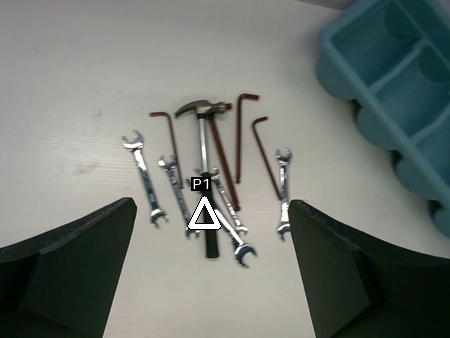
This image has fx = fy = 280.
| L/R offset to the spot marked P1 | Left: 21 millimeters. |
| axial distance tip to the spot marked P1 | 135 millimeters. |
